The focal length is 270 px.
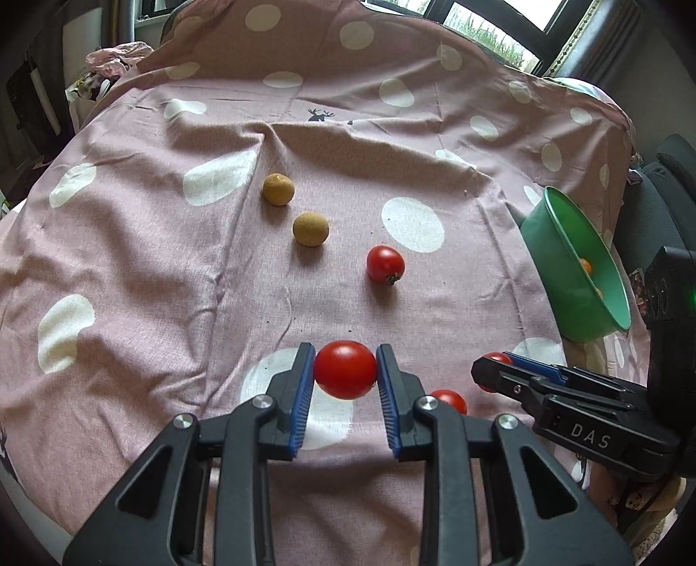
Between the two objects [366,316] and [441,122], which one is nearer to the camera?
[366,316]

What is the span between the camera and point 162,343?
11.4 centimetres

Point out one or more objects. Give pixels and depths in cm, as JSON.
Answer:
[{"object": "green bowl", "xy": [561, 265], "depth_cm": 19.1}, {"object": "red tomato", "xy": [345, 369], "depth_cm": 10.9}]

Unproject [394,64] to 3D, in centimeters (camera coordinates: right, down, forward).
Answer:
(8.6, -41.3, 36.9)

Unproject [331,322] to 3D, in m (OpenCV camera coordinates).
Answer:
(-0.011, 0.025, 0.173)

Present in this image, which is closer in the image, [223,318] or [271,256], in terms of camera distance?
[223,318]

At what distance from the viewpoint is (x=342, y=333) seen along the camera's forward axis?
0.17 metres

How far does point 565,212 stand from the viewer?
0.28m

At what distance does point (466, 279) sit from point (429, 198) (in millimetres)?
101

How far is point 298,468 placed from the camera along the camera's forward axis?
0.10 meters

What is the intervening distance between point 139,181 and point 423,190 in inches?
11.38

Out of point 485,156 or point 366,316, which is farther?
point 485,156

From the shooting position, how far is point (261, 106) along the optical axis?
0.29 m

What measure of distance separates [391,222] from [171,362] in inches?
8.11

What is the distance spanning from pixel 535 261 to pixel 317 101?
0.36 m

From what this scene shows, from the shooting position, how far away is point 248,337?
15.1 cm

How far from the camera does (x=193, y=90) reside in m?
0.27

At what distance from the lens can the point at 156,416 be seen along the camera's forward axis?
95 millimetres
